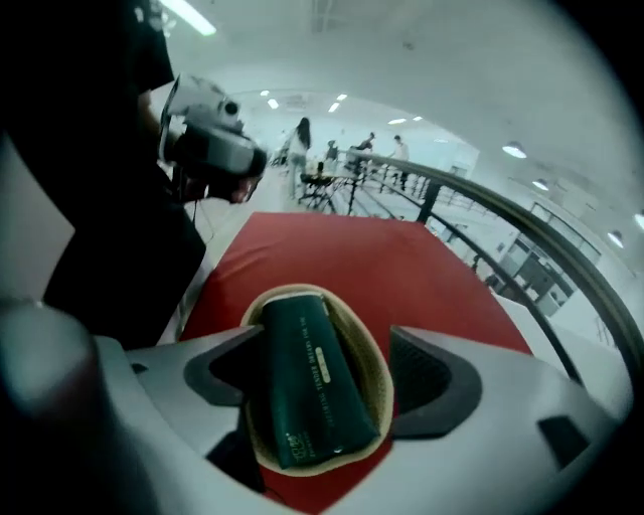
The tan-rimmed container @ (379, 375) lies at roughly 13 centimeters from the camera.
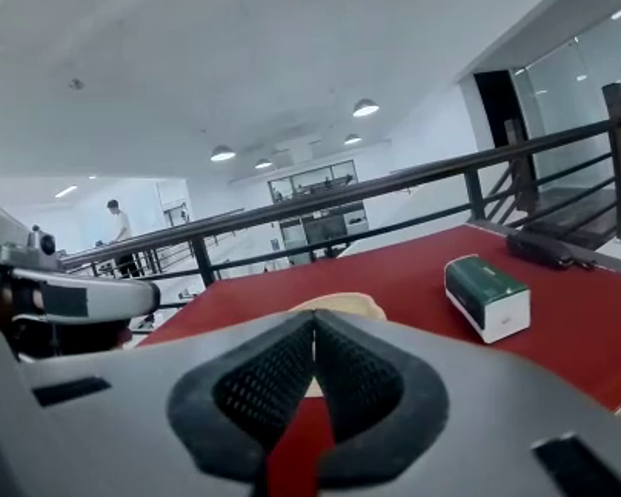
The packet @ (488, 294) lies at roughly 31 centimeters from the camera.
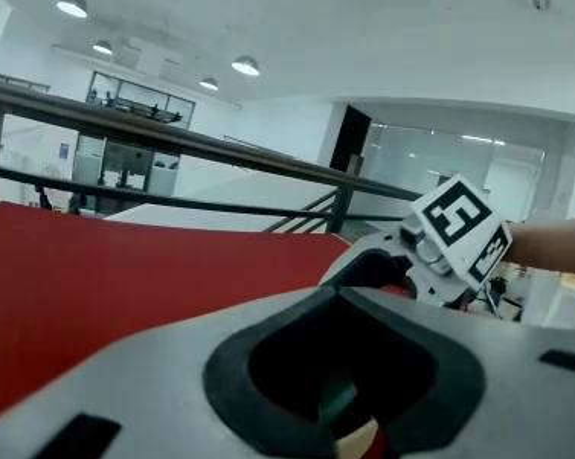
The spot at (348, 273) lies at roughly 26 centimeters from the camera.
